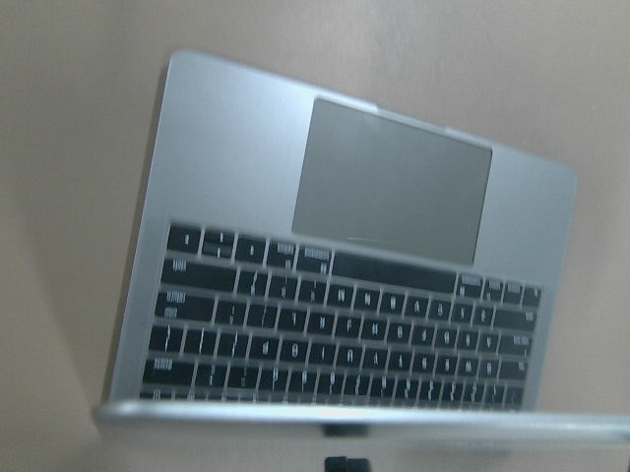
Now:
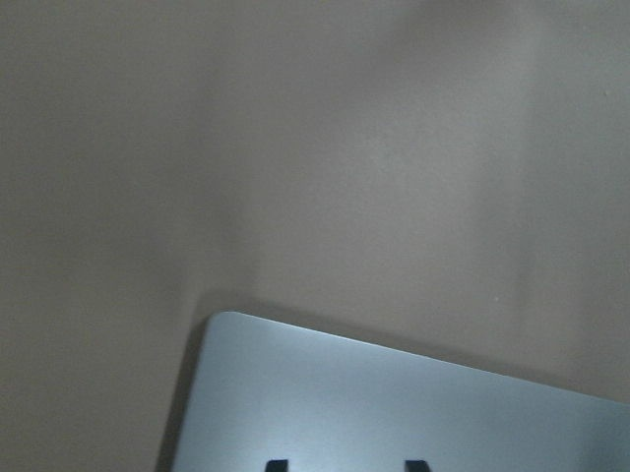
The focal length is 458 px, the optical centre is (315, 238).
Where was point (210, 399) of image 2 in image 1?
[181, 134]
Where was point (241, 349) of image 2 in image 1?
[205, 93]
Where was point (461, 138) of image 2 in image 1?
out of view
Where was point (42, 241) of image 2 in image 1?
out of view
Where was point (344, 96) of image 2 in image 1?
out of view
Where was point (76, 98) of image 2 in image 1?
out of view
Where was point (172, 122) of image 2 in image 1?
out of view
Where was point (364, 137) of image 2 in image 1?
out of view
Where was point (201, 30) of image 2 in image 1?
out of view
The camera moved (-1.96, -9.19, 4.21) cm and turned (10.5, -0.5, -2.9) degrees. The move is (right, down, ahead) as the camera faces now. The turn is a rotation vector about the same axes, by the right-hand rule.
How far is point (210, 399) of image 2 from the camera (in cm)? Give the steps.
In image 1: (181, 134)
Lens distortion: small
With the camera's turn undone = (181, 134) rotated by (-10.5, 0.5, 2.9) degrees = (192, 213)
Disparity in y = 213 - 399 = -186 px
Pixels from centre = 213 - 238 = -25 px
Depth = (focal length × move down - pixels from centre × move ahead) / disparity = (458 × (-9.19) - (-25) × 4.21) / (-186) = (-4209.02 - (-105.25)) / (-186) = -4103.77 / (-186) = 22.1 cm
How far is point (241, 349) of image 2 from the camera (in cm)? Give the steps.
In image 1: (205, 93)
Lens distortion: small
With the camera's turn undone = (205, 93) rotated by (-10.5, 0.5, 2.9) degrees = (219, 176)
Disparity in y = 176 - 349 = -173 px
Pixels from centre = 176 - 238 = -62 px
Depth = (focal length × move down - pixels from centre × move ahead) / disparity = (458 × (-9.19) - (-62) × 4.21) / (-173) = (-4209.02 - (-261.02)) / (-173) = -3948 / (-173) = 22.8 cm
